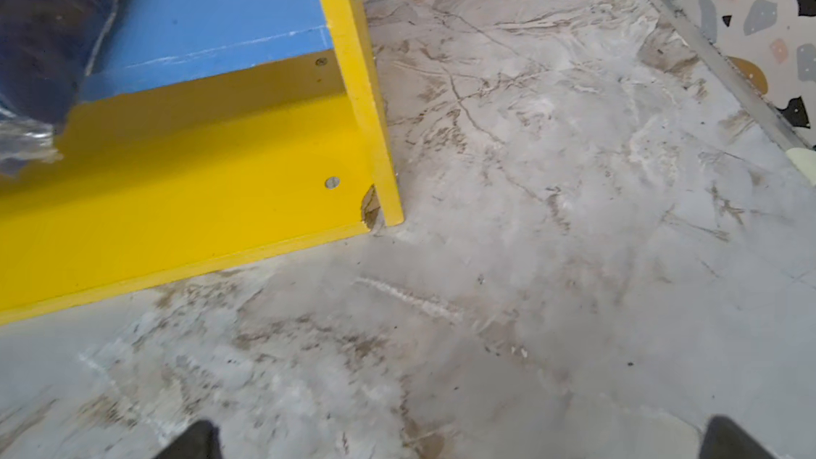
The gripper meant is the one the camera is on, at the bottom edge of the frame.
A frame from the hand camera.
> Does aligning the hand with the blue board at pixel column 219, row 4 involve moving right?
no
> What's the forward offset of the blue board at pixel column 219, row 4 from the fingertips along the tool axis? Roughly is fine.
about 17 centimeters
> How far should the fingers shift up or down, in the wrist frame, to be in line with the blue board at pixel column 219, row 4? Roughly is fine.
up 5 centimeters
